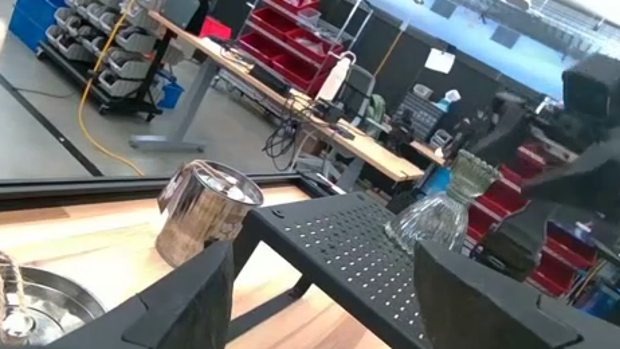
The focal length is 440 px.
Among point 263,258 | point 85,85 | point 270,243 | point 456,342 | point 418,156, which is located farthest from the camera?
point 418,156

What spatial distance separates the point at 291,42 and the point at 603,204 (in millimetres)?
3143

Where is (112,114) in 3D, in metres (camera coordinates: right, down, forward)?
(-1.457, -0.437, 3.125)

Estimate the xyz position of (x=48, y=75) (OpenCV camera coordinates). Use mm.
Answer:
(-1917, -723, 3093)

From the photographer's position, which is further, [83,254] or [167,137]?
[167,137]

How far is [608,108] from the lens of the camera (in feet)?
1.283

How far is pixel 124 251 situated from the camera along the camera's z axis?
38.4cm

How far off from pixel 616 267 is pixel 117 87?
3.773 metres

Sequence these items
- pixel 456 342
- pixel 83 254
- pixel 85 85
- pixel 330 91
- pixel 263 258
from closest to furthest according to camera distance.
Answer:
pixel 456 342, pixel 83 254, pixel 263 258, pixel 330 91, pixel 85 85

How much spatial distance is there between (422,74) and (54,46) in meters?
3.365

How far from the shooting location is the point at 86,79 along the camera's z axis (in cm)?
312.8

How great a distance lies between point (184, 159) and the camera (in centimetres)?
311.5

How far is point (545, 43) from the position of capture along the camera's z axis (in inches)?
179.67

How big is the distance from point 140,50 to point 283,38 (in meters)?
1.060

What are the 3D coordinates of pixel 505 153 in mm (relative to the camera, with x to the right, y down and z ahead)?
(195, -20, 446)

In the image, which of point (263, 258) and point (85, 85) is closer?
point (263, 258)

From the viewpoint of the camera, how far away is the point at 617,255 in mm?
3152

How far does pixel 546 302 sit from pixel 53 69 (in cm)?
385.0

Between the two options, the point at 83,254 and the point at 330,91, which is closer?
the point at 83,254

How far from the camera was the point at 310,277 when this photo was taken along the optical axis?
250 mm

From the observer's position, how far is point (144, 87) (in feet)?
10.624

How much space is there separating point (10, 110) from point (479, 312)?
291.1 centimetres

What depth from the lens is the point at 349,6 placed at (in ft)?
15.238
